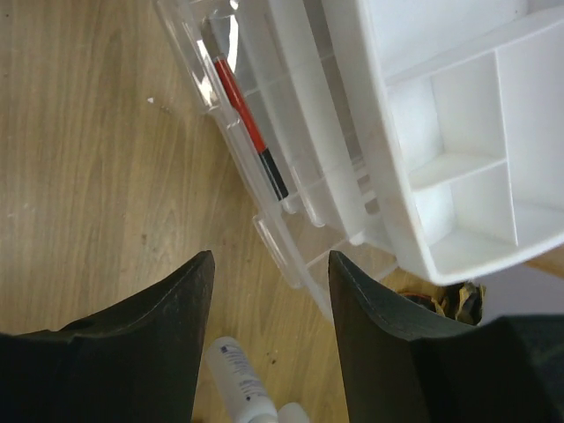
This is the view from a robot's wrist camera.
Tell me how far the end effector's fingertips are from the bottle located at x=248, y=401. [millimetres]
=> 240 millimetres.
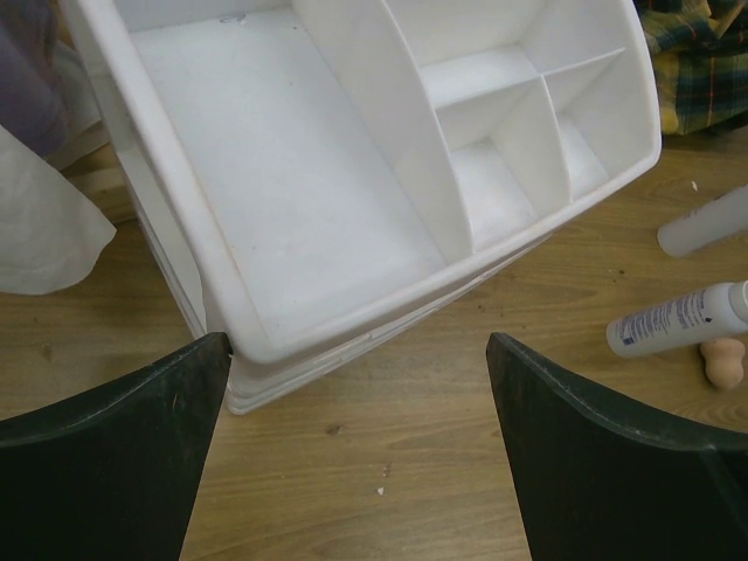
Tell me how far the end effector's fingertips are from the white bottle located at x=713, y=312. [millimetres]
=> 360 millimetres.
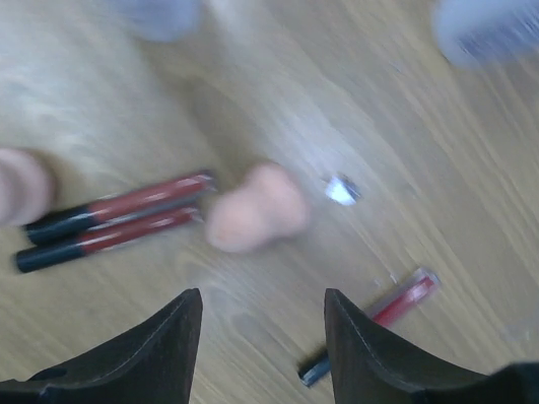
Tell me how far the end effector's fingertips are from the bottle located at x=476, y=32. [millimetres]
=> 152 millimetres.
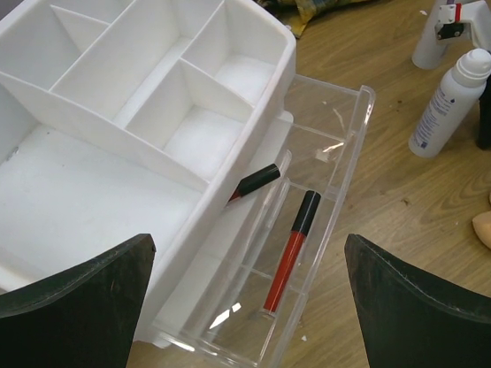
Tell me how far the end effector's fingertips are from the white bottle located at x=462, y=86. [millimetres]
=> 326 millimetres.
